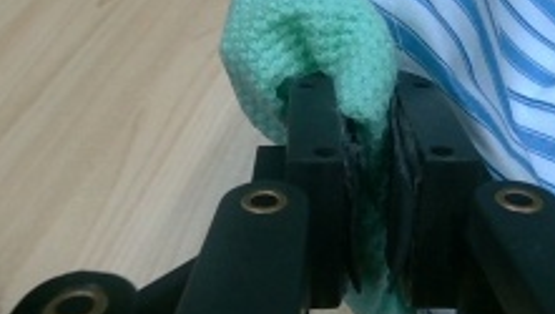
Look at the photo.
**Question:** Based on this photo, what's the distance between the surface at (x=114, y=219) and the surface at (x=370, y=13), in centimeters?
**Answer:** 18.3 cm.

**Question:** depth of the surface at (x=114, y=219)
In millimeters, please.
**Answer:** 242 mm.

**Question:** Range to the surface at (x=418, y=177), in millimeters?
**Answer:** 76 mm.

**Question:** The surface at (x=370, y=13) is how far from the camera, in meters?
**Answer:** 0.088 m.

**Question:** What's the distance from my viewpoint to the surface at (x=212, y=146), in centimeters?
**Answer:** 24.6 cm.

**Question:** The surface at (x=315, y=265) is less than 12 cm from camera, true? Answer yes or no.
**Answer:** Yes.

